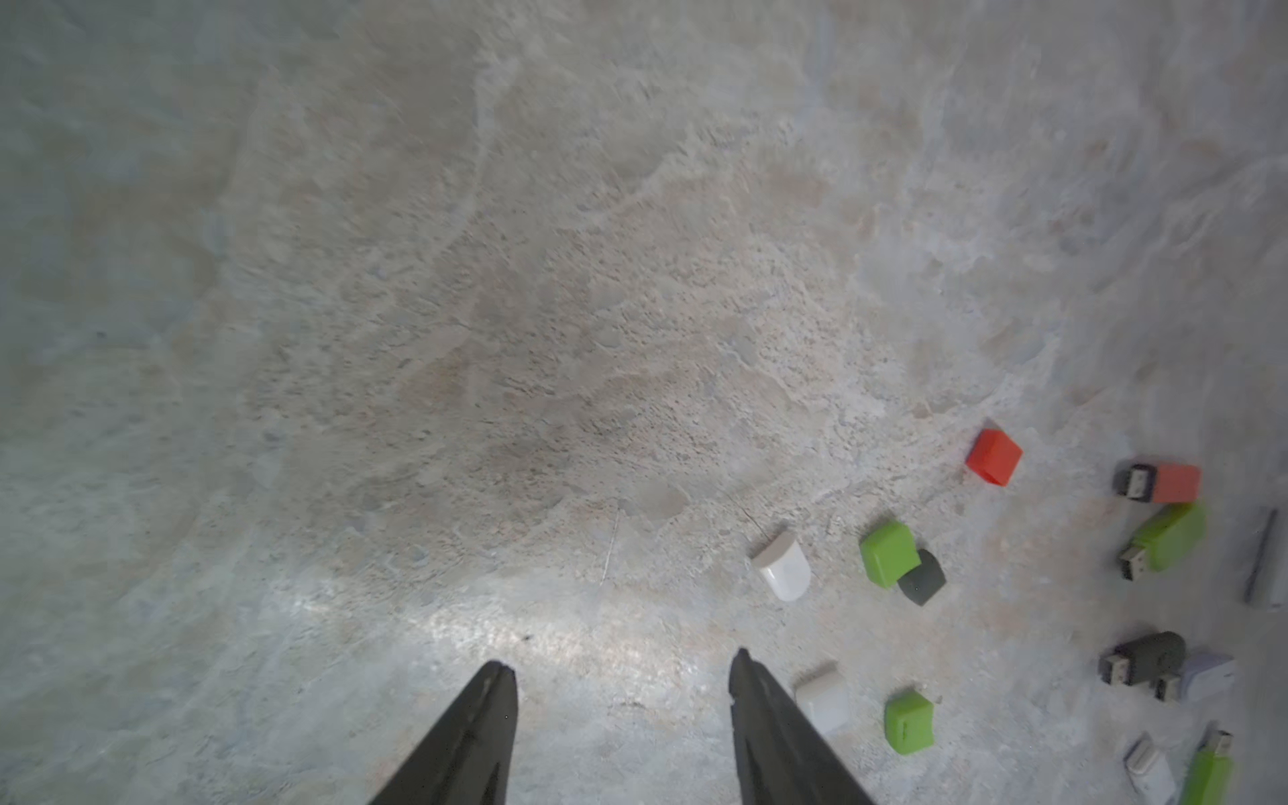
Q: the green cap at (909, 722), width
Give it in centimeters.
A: 2.1 cm
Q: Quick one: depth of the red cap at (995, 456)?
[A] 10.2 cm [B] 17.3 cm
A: [B] 17.3 cm
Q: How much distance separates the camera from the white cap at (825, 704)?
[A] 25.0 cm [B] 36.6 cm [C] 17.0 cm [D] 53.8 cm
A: [C] 17.0 cm
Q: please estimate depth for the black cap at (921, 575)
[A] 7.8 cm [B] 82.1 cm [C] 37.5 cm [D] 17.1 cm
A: [D] 17.1 cm
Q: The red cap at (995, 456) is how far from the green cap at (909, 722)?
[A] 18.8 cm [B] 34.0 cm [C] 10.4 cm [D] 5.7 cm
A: [C] 10.4 cm
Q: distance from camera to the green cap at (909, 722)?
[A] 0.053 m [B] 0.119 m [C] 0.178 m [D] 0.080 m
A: [C] 0.178 m
